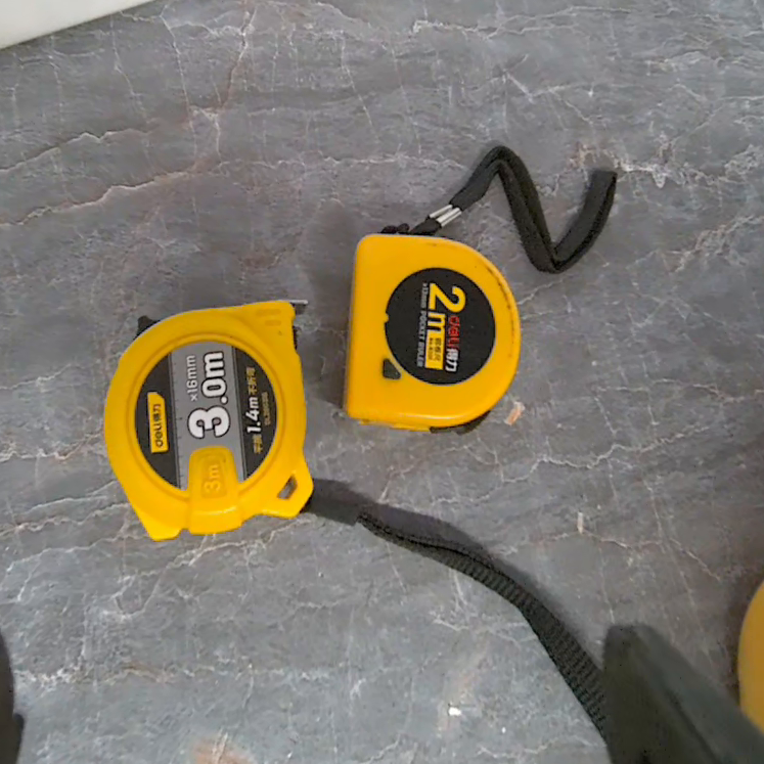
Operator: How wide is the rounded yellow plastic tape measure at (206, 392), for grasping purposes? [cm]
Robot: 5.7 cm
